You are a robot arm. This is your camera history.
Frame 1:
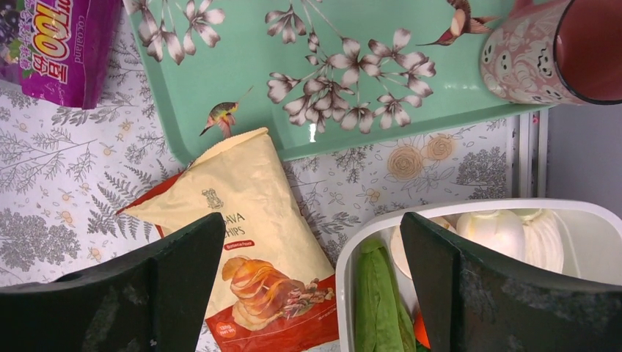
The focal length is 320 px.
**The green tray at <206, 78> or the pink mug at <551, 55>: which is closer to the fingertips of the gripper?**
the pink mug

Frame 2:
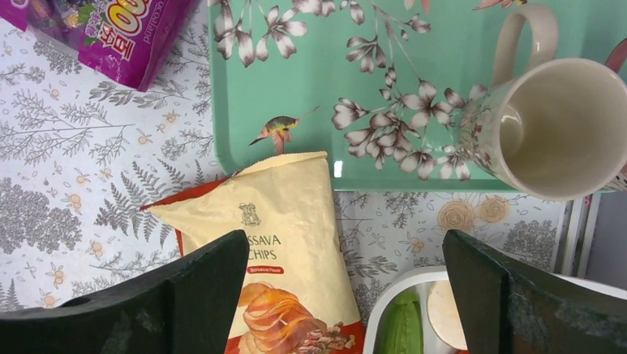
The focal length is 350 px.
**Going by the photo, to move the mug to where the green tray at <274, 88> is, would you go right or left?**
left

